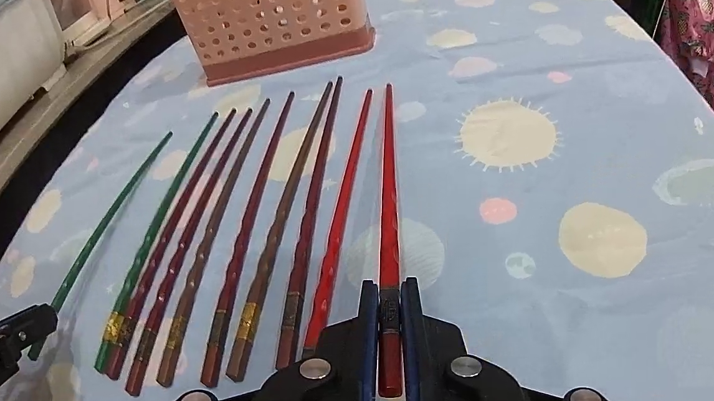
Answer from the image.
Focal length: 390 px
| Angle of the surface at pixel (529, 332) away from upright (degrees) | 90 degrees |
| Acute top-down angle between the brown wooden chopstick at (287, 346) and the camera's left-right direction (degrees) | 75 degrees |
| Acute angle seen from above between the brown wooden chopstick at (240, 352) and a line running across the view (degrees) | 67 degrees |
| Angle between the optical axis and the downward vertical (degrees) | 45 degrees |
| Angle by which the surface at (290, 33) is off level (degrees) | 85 degrees |
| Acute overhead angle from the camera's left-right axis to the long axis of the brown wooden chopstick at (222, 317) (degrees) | 66 degrees |
